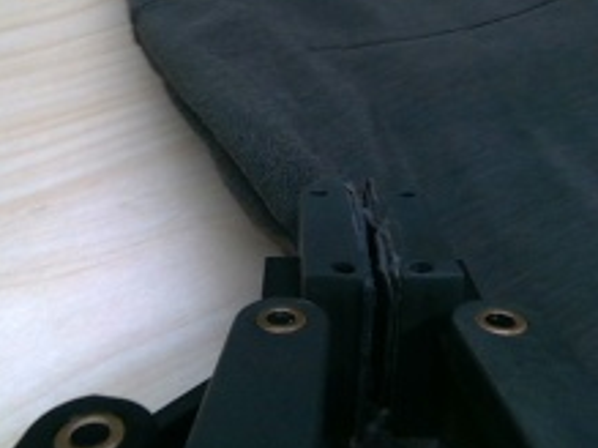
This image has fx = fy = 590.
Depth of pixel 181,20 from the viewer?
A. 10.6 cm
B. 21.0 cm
B
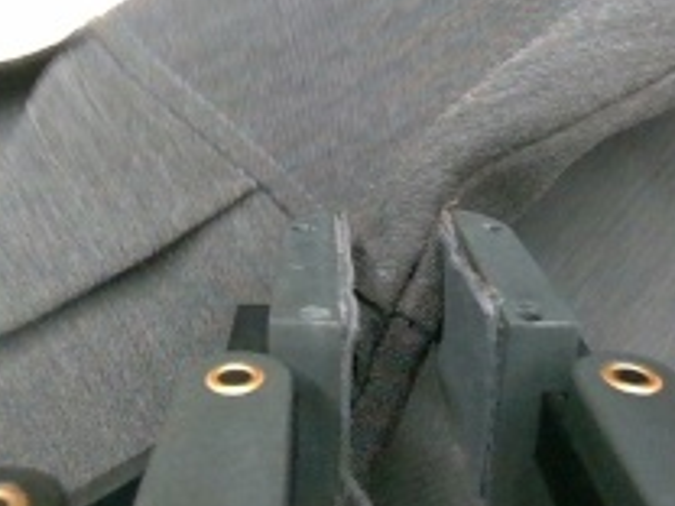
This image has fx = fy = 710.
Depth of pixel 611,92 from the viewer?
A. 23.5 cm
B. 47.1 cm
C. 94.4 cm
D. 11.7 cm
D
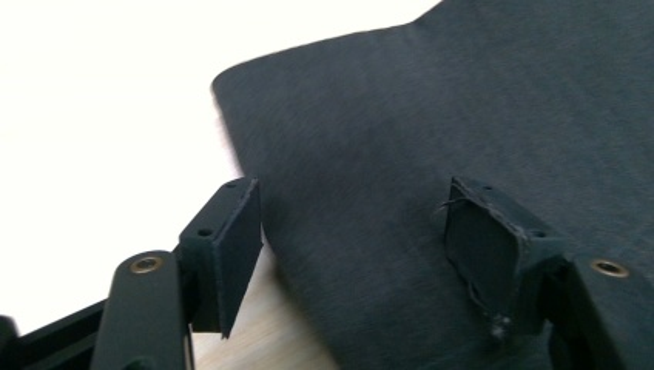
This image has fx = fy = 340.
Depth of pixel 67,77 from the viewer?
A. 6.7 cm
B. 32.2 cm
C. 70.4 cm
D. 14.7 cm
D
